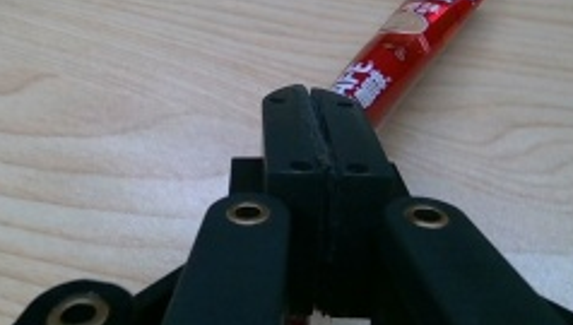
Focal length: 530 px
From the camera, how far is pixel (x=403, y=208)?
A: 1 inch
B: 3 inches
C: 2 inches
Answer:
B
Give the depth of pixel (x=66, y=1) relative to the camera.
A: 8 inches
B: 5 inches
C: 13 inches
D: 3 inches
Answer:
A
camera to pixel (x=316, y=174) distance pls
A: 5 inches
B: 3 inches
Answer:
B
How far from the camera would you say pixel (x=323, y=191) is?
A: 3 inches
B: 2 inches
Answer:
A
